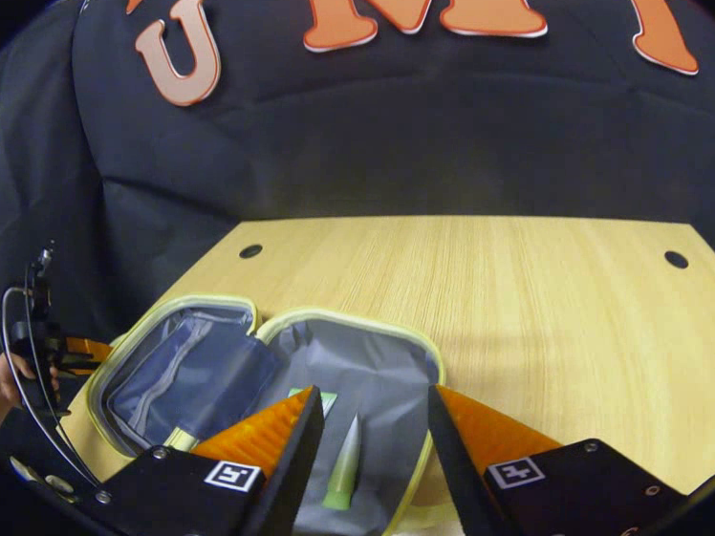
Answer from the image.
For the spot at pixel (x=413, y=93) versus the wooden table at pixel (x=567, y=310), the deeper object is the spot at pixel (x=413, y=93).
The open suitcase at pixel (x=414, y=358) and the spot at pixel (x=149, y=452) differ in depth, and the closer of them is the spot at pixel (x=149, y=452).
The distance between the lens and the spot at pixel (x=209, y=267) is 60.1 centimetres.
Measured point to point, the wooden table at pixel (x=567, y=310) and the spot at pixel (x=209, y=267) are 65.1 centimetres apart.
